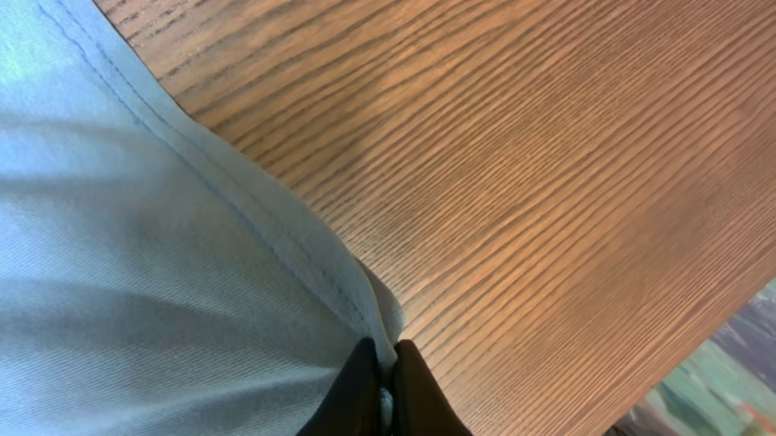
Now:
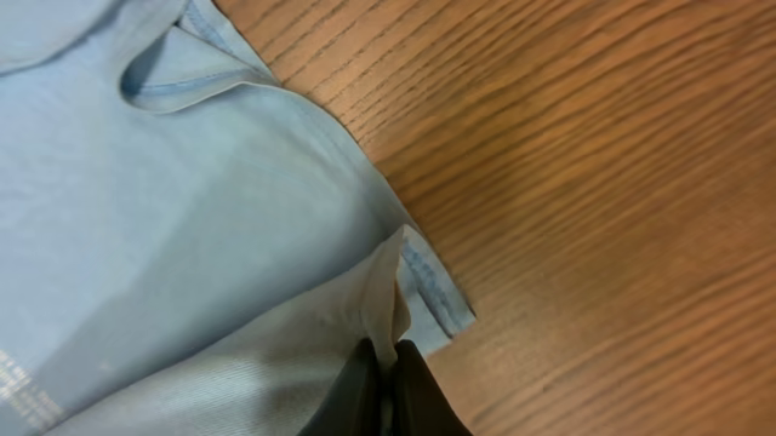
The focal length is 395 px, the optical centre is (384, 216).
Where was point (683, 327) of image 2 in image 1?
[487, 257]
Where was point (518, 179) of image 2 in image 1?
[320, 114]
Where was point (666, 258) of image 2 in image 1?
[471, 193]
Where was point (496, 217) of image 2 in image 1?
[299, 159]
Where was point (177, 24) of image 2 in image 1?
out of view
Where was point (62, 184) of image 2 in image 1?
out of view
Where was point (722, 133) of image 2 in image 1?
[512, 69]
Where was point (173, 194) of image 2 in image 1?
out of view
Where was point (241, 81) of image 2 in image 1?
out of view
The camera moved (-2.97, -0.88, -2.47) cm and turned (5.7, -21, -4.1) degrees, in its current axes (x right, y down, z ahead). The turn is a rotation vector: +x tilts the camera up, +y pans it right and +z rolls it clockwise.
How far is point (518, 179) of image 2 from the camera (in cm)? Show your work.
In image 1: (320, 114)
Lens distortion: small
Without the rotation = (320, 114) rotated by (-5.7, 21, 4.1) degrees = (472, 155)
Shift in x = 472 − 518 = -46 px
Pixels from centre = 472 − 384 = 88 px
Depth = (focal length × move right − pixels from centre × move ahead) / shift = (395 × (-2.97) − 88 × (-2.47)) / (-46) = (-1173.15 − (-217.36)) / (-46) = -955.79 / (-46) = 20.8 cm
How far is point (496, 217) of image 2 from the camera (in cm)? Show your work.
In image 1: (299, 159)
Lens distortion: small
Without the rotation = (299, 159) rotated by (-5.7, 21, 4.1) degrees = (448, 199)
Shift in x = 448 − 496 = -48 px
Pixels from centre = 448 − 384 = 64 px
Depth = (focal length × move right − pixels from centre × move ahead) / shift = (395 × (-2.97) − 64 × (-2.47)) / (-48) = (-1173.15 − (-158.08)) / (-48) = -1015.07 / (-48) = 21.1 cm
